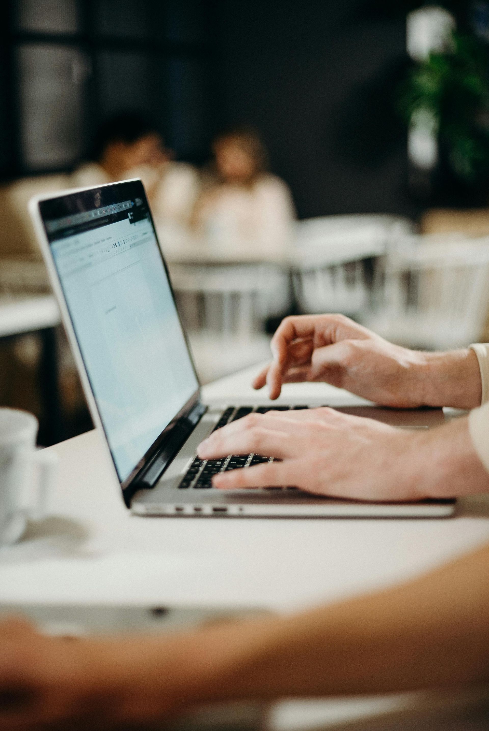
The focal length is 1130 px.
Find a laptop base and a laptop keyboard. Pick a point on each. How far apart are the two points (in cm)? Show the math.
Laptop base: at (286, 496), depth ≈ 77.8 cm
Laptop keyboard: at (230, 461), depth ≈ 83.5 cm
Gap across the image ≈ 4.4 cm
Depth gap = 83.5 − 77.8 = 5.7 cm
Total distance = √(gap across the image² + depth gap²) = √(4.4² + 5.7²) = 7.2 cm
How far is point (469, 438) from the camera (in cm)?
75.1
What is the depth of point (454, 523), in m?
0.752
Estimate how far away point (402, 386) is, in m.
0.955
